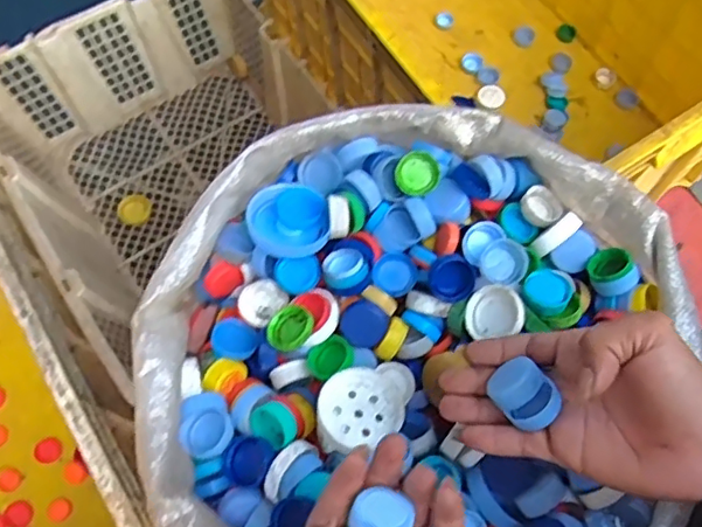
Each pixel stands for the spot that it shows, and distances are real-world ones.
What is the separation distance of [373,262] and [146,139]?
0.61 metres

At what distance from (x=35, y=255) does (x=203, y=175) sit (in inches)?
10.80

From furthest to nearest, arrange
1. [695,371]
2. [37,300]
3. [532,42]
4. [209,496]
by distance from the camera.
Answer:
[532,42], [37,300], [209,496], [695,371]

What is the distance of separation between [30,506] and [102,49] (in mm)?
576

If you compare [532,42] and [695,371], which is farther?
[532,42]

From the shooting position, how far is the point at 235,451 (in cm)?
43.2

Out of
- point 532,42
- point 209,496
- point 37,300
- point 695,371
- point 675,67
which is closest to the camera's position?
point 695,371

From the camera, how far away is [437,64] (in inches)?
38.50

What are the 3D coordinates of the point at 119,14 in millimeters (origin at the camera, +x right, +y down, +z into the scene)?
(-287, -313, 858)

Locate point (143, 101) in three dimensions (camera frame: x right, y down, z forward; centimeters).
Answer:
(-29.3, -23.2, 97.3)

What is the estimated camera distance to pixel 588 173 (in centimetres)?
44.3

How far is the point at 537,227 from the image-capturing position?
0.46 metres

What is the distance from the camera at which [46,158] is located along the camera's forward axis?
0.93m

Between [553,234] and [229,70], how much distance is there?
68.5cm

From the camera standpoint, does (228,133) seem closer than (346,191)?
No

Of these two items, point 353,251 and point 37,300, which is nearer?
point 353,251

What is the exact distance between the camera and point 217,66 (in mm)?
995

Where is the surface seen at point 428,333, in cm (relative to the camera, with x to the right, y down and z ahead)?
(5.4, 4.9, 44.8)

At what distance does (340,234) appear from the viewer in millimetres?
462

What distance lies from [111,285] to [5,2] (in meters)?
2.20

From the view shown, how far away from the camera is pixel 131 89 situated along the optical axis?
952 mm

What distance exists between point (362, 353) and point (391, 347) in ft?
0.07

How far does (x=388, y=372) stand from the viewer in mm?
438
